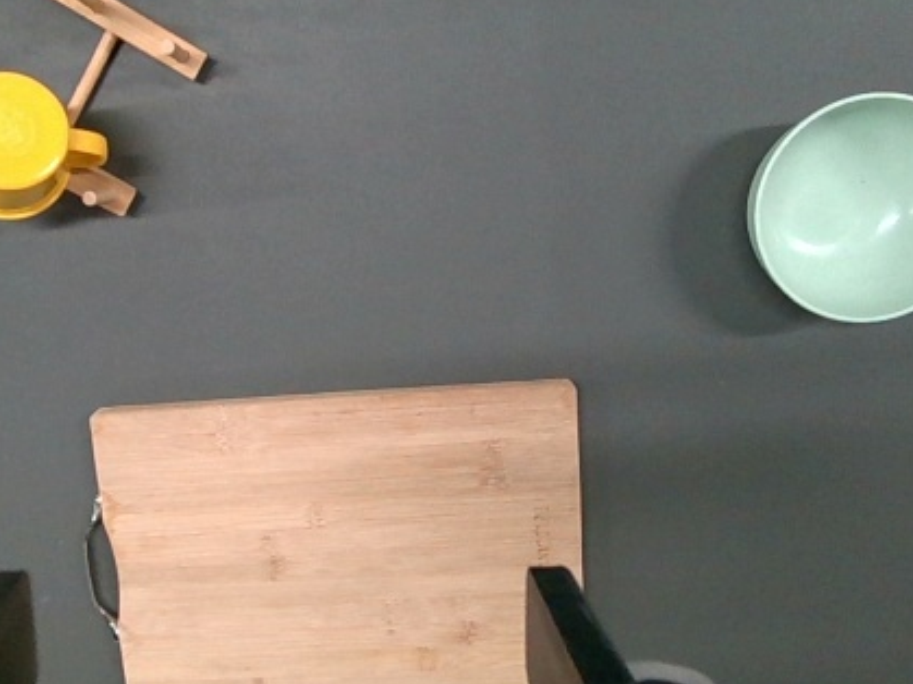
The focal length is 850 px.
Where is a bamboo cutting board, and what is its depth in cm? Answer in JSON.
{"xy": [325, 554], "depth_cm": 58.8}
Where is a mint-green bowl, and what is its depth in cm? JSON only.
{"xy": [868, 208], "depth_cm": 53.3}
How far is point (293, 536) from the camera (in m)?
0.59
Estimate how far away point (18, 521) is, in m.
0.61
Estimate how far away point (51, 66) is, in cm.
55.6
